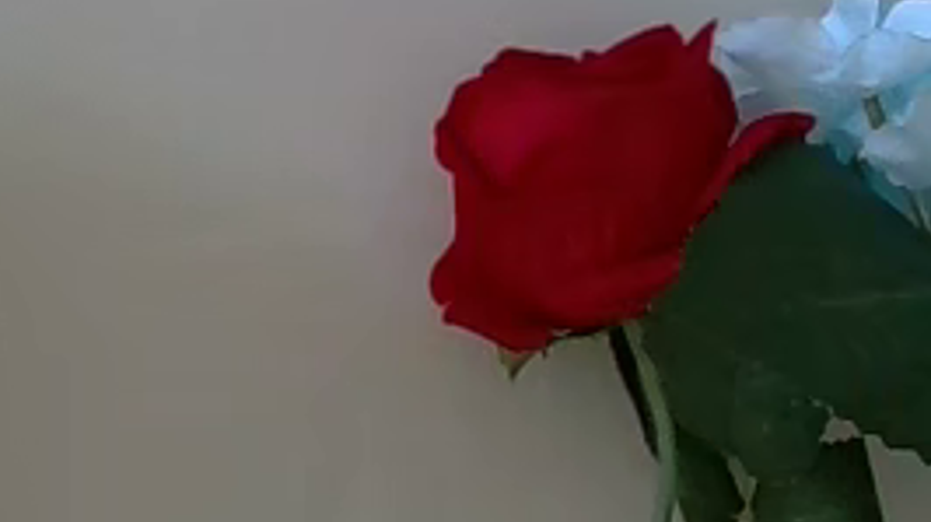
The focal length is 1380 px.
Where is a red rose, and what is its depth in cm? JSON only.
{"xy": [593, 187], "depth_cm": 29.7}
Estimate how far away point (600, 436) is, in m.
0.354
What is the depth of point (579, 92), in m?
0.302
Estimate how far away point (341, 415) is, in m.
0.345
